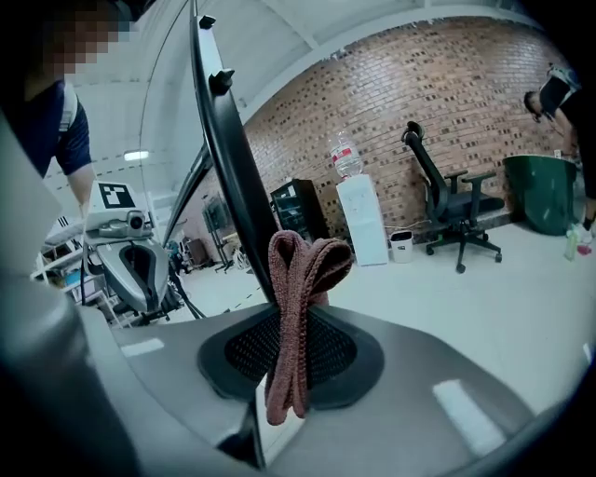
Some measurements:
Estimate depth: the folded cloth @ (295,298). 3.9 in
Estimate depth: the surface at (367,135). 44.3 in
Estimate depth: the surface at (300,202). 53.3 in
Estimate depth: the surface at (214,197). 101.0 in
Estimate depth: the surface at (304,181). 58.5 in
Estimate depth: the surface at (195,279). 122.2 in
